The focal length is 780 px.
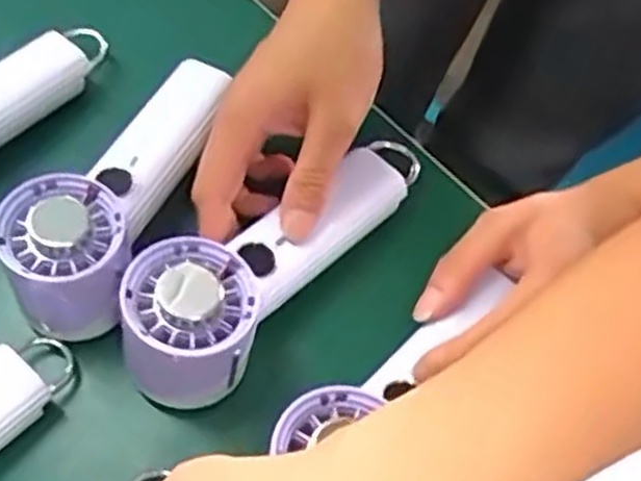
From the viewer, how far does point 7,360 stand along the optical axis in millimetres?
374

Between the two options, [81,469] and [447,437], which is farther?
[81,469]

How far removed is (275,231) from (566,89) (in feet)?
1.53

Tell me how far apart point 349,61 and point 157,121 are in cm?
11.5

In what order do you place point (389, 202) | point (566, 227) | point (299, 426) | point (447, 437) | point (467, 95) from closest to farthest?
point (447, 437) < point (299, 426) < point (566, 227) < point (389, 202) < point (467, 95)

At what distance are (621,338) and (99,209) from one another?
252mm

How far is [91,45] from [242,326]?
22.8 cm

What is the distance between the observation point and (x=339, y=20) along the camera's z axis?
394 mm

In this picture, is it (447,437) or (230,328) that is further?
(230,328)

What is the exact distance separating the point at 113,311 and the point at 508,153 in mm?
533

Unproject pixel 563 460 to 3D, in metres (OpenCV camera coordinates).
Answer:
(0.070, 0.065, 0.232)

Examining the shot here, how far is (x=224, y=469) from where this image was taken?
0.26 metres

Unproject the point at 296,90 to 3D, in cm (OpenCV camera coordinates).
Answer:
(-1.3, -7.1, 38.7)

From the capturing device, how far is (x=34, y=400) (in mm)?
367

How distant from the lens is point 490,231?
40.5 cm

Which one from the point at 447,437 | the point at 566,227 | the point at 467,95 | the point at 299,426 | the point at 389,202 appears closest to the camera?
the point at 447,437

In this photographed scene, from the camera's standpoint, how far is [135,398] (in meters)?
0.41

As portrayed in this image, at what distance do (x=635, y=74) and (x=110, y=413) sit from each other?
22.85 inches

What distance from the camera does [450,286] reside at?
0.40 metres

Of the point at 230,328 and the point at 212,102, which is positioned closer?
the point at 230,328

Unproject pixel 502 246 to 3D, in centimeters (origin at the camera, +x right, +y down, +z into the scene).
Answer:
(8.8, 0.4, 40.0)

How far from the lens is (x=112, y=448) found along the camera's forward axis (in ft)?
1.33

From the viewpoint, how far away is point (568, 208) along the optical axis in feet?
1.31
